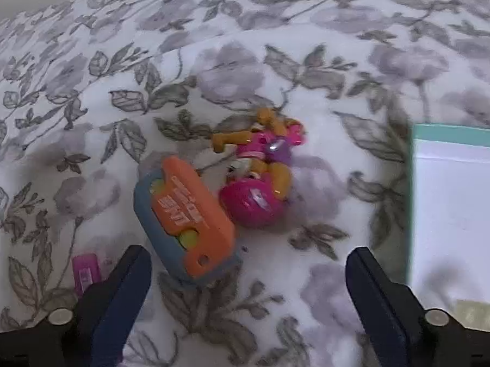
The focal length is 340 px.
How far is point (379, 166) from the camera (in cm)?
21.0
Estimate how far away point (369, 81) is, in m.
0.246
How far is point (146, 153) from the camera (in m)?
0.254
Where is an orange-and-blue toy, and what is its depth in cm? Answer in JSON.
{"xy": [192, 234], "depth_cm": 16.3}
